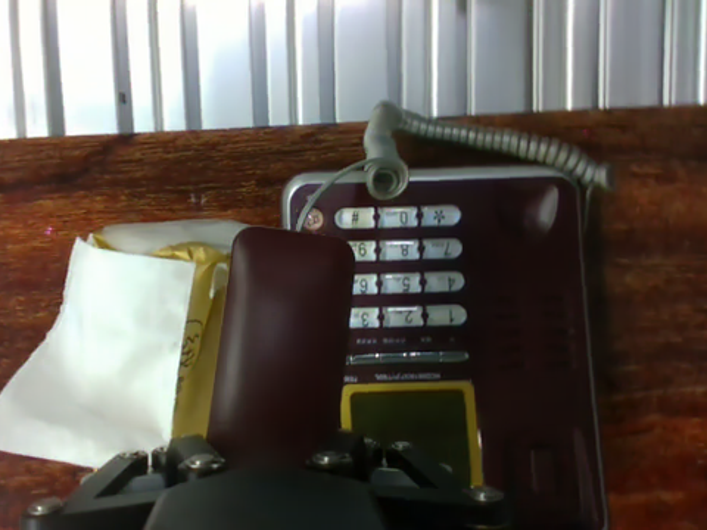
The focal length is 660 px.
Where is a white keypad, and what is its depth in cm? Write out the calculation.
Pixel: (354, 218)
Edge pixels: (335, 218), (373, 218)
Size in pixels = 373 - 335 = 38 px
Actual size: about 2.1 cm
Distance from the camera = focal length * actual size / size in pixels = 660 * 2.1 / 38 = 36.5 cm
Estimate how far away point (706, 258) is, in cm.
40.2
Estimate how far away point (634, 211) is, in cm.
39.8
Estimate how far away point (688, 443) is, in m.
0.412
